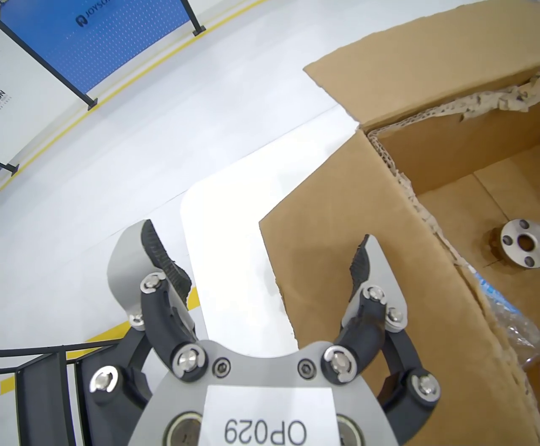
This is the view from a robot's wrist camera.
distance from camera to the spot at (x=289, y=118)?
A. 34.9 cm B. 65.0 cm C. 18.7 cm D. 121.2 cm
D.
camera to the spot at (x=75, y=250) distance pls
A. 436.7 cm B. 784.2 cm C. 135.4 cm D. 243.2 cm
C.
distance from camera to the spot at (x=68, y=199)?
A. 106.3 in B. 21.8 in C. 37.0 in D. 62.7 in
D.
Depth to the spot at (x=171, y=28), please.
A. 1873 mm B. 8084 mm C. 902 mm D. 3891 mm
A.
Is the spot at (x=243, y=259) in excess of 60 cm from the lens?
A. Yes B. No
B.
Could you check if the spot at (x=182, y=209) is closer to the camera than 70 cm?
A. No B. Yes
B.
